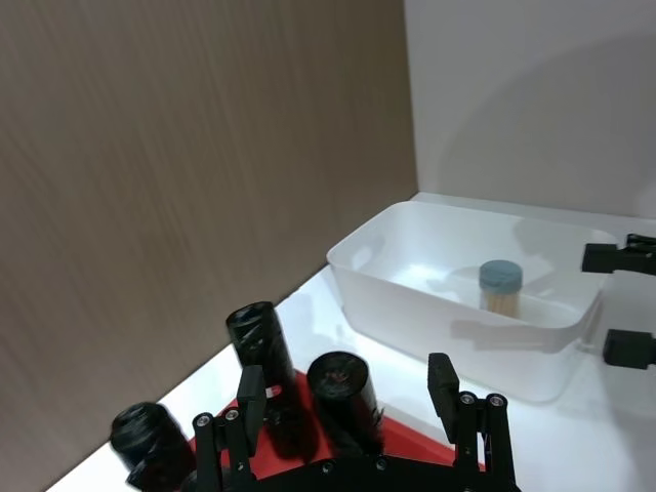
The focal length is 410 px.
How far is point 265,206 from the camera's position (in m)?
0.60

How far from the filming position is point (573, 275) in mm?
511

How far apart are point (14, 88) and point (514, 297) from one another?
0.55m

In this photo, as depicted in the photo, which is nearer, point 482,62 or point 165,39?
point 165,39

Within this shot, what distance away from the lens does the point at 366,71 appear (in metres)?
0.72

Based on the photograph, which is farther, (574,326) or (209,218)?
(209,218)

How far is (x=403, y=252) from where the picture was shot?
2.147 feet

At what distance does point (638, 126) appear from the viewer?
0.63 metres

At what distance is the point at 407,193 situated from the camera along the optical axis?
91.4 cm

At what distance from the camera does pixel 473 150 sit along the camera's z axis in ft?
2.69

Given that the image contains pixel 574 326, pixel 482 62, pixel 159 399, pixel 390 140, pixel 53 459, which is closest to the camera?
pixel 574 326

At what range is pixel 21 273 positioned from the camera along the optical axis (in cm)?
38.3

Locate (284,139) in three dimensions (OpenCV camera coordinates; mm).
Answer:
(-68, -149, 604)

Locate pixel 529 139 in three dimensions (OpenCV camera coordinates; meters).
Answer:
(0.367, -0.184, 0.740)

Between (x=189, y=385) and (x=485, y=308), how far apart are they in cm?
39.9

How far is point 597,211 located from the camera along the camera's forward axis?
2.373ft

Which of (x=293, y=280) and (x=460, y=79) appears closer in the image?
(x=293, y=280)

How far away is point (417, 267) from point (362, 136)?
26.5 centimetres

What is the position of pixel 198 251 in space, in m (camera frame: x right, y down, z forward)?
(-0.172, 0.015, 0.528)

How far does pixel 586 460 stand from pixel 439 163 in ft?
2.09

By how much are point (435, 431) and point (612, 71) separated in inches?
23.43

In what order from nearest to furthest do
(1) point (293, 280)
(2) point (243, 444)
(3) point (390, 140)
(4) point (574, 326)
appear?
(2) point (243, 444)
(4) point (574, 326)
(1) point (293, 280)
(3) point (390, 140)

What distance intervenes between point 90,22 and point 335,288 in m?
0.47
